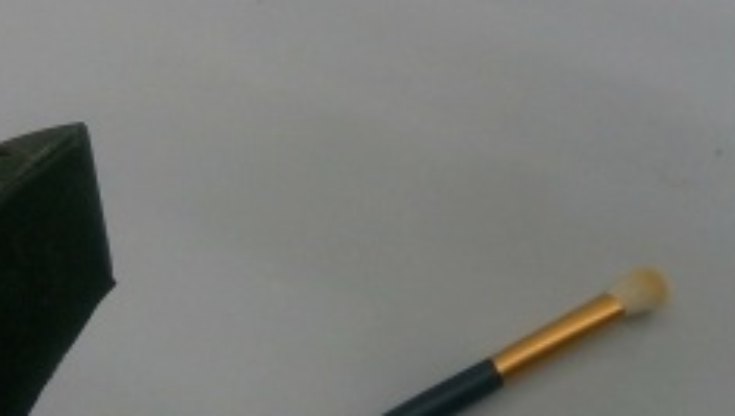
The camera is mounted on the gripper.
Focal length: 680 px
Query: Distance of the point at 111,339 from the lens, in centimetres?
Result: ~17.5cm
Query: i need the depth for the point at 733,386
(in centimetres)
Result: ~16.1cm
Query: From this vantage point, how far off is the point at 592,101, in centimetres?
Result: ~19.0cm
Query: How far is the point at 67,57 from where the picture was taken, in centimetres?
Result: ~20.7cm
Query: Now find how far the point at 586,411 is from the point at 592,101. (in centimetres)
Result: ~8.4cm
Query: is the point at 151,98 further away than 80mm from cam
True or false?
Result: true
